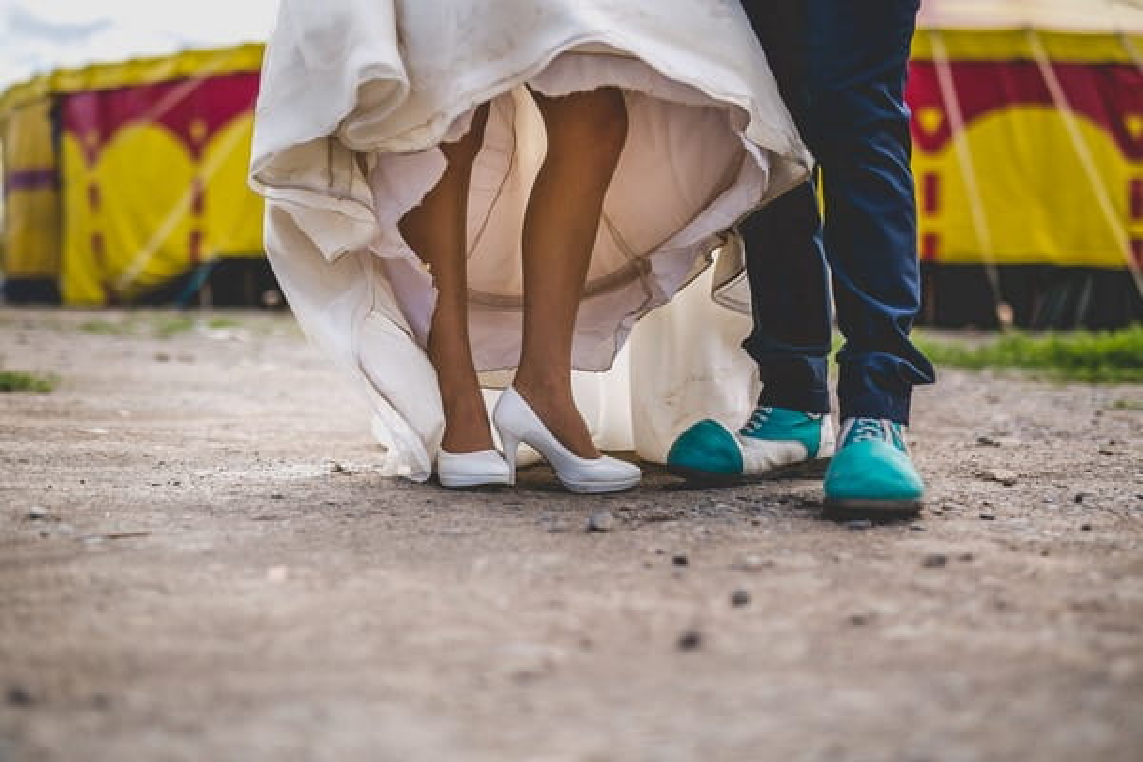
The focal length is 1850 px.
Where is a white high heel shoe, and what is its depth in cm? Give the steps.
Pixel: (555, 450)
Edge pixels: (492, 414), (629, 488)
Size in pixels = √((629 − 492)² + (488 − 414)²) = 156 px
Physical size ≈ 20.2 cm
Depth = focal length × physical size ÷ size in pixels = 1850 × 20.2 ÷ 156 = 239.6 cm
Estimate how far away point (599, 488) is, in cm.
241.3
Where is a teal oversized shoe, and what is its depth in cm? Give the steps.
Pixel: (753, 446)
Edge pixels: (667, 460), (831, 435)
Size in pixels = √((831 − 667)² + (460 − 435)²) = 166 px
Physical size ≈ 22.8 cm
Depth = focal length × physical size ÷ size in pixels = 1850 × 22.8 ÷ 166 = 254.1 cm
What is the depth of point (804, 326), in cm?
260.4
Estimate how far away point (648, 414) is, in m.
2.75
